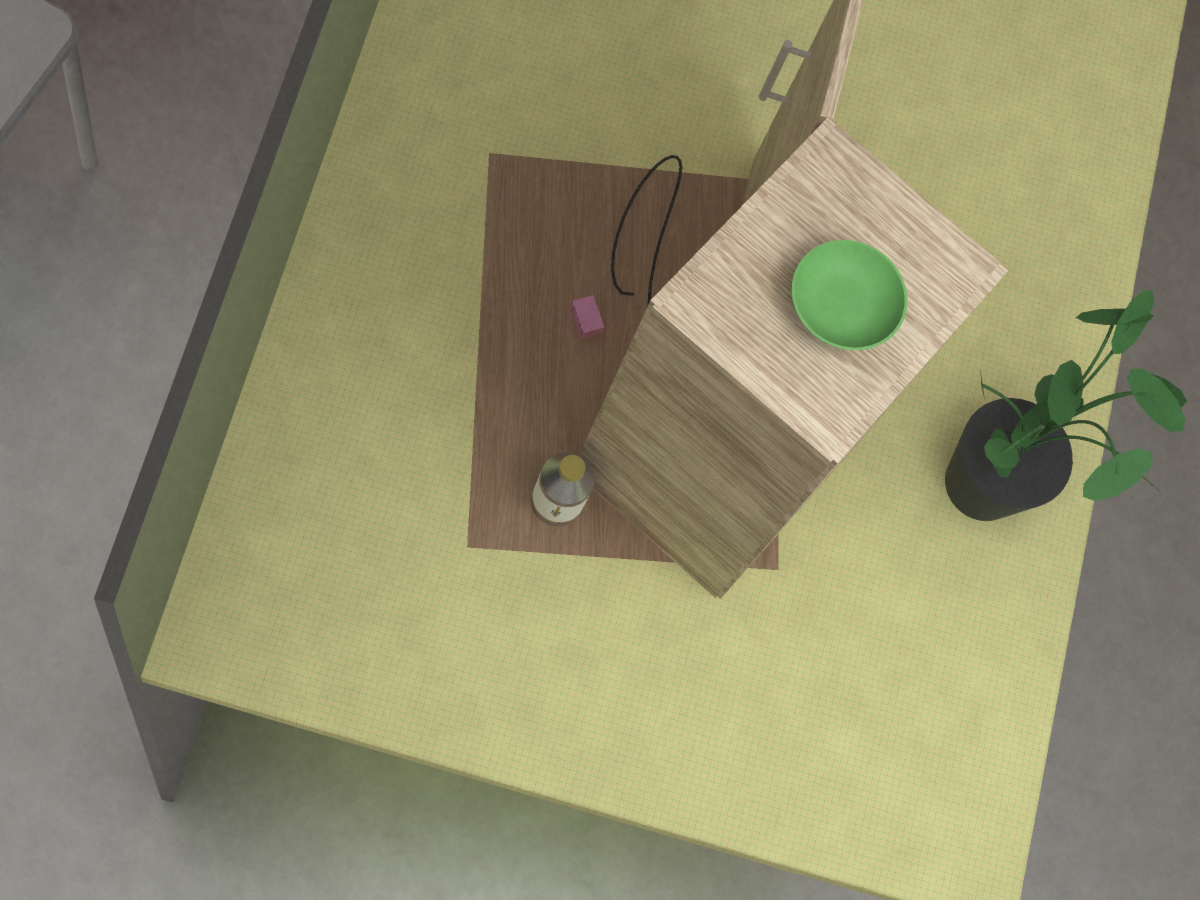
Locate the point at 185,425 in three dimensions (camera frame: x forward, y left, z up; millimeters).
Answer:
(2092, 430, 25)

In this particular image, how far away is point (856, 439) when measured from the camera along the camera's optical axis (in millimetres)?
1982

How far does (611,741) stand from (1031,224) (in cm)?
91.8

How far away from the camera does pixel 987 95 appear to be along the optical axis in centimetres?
276.9

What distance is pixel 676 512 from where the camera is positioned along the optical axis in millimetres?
2360

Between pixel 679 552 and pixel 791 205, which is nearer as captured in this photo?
pixel 791 205

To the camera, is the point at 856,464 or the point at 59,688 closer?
the point at 856,464

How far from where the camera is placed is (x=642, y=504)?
241.9cm

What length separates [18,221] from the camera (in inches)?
136.60

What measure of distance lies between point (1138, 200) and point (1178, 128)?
1.233m

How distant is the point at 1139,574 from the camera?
141.18 inches

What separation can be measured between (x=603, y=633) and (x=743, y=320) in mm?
582

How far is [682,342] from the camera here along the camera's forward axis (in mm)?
2006

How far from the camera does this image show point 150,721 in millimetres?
2570

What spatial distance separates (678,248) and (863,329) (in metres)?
0.645

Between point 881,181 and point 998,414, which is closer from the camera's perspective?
point 881,181

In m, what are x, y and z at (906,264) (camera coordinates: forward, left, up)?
(2.051, -0.312, 0.189)

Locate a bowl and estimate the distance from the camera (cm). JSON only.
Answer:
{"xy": [849, 295], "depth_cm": 202.6}
